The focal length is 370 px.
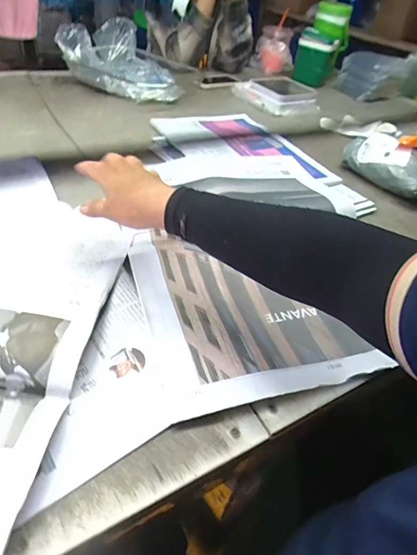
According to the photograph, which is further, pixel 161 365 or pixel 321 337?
pixel 321 337

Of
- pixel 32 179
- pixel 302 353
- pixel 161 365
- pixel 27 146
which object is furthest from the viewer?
pixel 27 146

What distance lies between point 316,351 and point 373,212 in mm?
392

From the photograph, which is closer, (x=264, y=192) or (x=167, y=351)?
(x=167, y=351)

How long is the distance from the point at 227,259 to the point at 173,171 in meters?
0.40

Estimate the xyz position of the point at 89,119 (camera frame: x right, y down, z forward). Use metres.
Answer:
(-0.289, -0.386, 0.903)

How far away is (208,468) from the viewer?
33.2 cm

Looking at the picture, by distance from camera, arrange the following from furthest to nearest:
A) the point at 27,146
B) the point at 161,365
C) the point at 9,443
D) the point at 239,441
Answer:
the point at 27,146
the point at 161,365
the point at 239,441
the point at 9,443

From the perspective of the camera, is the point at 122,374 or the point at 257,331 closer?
the point at 122,374

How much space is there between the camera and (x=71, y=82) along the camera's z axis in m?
1.07

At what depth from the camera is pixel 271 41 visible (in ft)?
4.27

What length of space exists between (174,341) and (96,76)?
88.8cm

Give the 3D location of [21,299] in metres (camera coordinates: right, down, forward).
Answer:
(-0.207, 0.024, 0.411)

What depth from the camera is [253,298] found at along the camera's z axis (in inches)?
19.32

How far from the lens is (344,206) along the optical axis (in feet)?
2.09

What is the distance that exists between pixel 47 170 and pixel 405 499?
27.80 inches

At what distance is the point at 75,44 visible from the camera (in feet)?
3.37

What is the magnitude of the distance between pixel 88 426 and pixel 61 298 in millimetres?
149

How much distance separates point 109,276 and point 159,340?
0.11 metres

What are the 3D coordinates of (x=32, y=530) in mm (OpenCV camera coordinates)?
(-136, 195, 285)

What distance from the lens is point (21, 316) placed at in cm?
38.9

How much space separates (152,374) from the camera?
0.39 m

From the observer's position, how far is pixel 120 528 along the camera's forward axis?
30.2 centimetres
